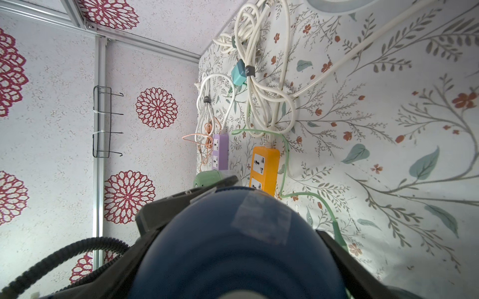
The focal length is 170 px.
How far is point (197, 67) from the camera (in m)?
0.837
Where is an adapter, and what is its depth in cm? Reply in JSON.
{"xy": [265, 161], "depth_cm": 32.3}
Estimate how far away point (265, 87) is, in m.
0.332
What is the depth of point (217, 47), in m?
0.597
